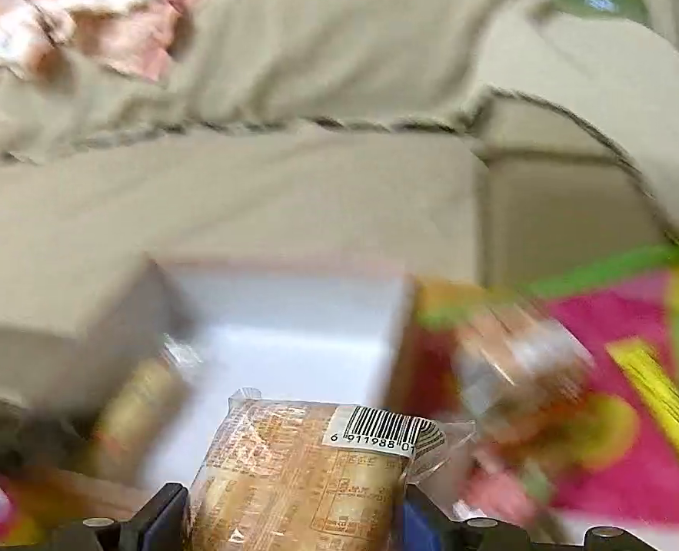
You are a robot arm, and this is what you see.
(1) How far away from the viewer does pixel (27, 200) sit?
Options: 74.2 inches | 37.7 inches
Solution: 37.7 inches
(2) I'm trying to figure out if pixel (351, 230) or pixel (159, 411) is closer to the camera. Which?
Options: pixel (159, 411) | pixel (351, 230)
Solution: pixel (159, 411)
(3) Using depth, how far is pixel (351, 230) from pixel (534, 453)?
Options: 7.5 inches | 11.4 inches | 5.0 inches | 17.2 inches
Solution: 17.2 inches
